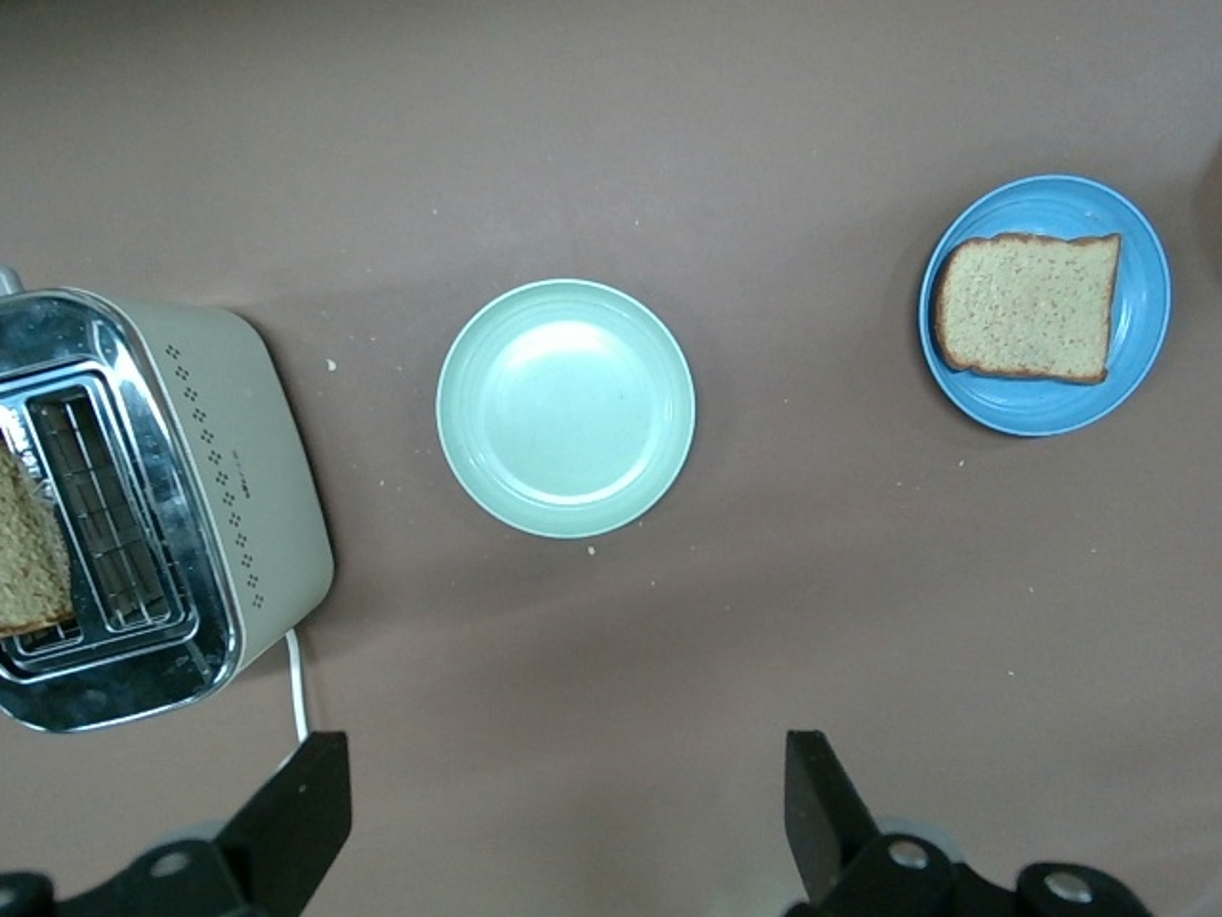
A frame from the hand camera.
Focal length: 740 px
<question>What's the minimum gripper opening that fits around the bread slice at pixel [1024, 300] (centimetres)? Round it.</question>
<answer>13</answer>
<question>I'd like to know the width of the blue plate at pixel [1051, 205]. Give it in centimetres. Round it.</question>
<answer>19</answer>
<question>Give your best guess for how wide the mint green plate at pixel [566, 396] is. Give it in centimetres. Round it.</question>
<answer>20</answer>
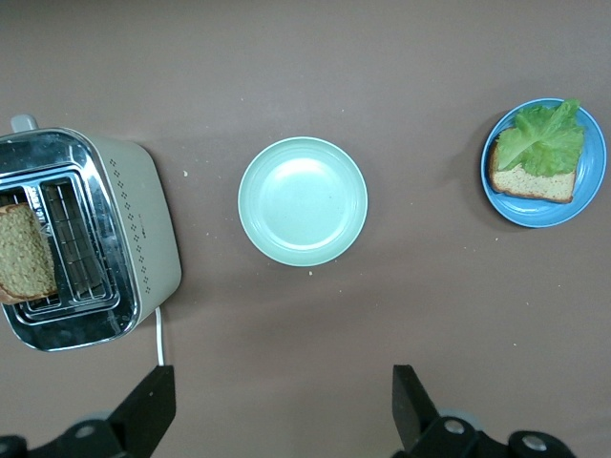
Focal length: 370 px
<question>What's the minimum gripper opening that fits around the sandwich at pixel [533, 157] (centimetres)? Round it.</question>
<answer>13</answer>
